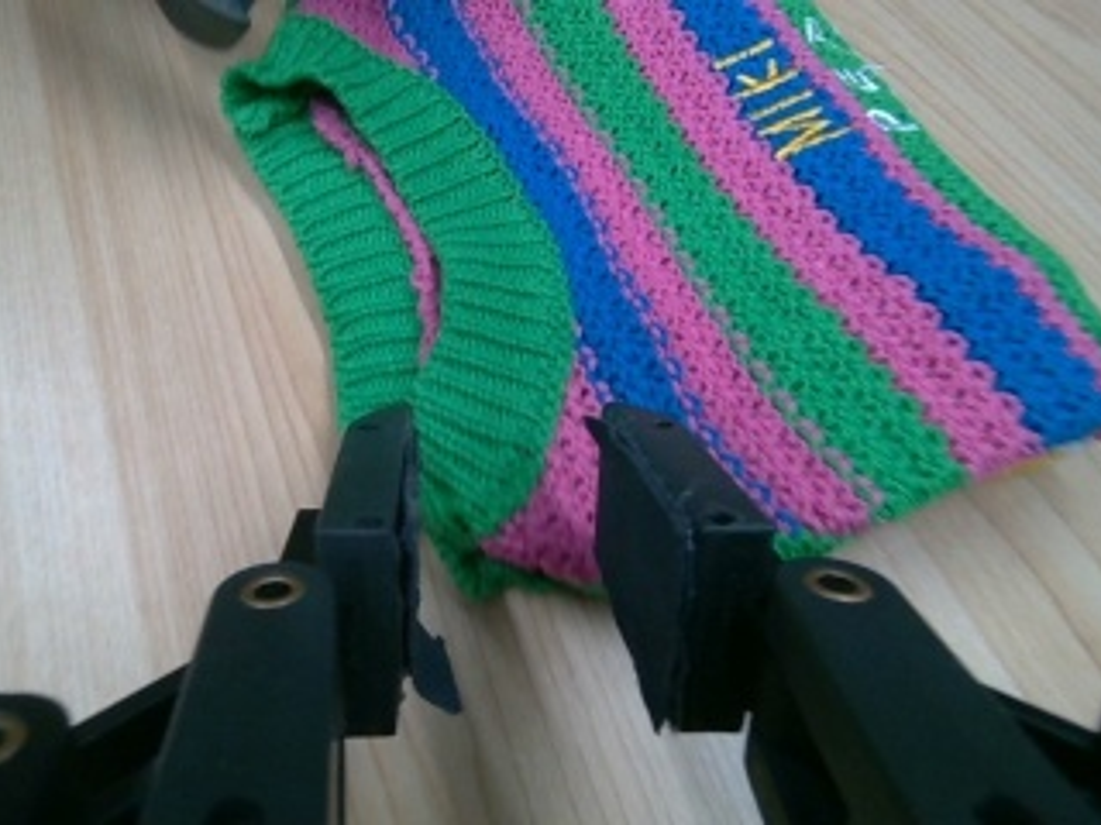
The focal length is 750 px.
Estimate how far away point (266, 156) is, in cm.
16.2
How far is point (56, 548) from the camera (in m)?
0.122
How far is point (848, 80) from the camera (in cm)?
15.6
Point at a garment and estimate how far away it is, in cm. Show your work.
Position in the image: (627, 204)
Edges: (335, 361), (931, 139)
Apparent size = sqrt((931 - 335)**2 + (361 - 139)**2) = 636 px
Physical size ~ 12.7 cm
Depth = focal length * physical size / apparent size = 750 * 12.7 / 636 = 15.0 cm
